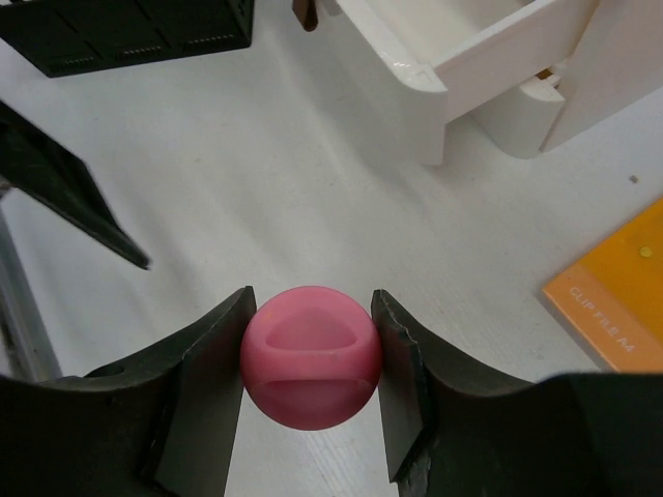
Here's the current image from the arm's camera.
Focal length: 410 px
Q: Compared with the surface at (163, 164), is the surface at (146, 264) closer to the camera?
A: yes
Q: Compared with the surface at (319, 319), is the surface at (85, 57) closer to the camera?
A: no
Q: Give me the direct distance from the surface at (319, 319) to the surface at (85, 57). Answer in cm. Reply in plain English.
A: Roughly 48.4 cm in a straight line.
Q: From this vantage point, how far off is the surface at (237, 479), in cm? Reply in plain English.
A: Depth: 30.2 cm.
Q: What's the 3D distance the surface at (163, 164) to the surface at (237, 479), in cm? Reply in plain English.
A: The distance is about 29.5 cm.
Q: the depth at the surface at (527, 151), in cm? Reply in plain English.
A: Maybe 32.0 cm.
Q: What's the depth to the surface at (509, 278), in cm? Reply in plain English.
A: Looks like 30.8 cm.
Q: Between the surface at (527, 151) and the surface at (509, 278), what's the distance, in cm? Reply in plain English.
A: Around 10.3 cm, point to point.
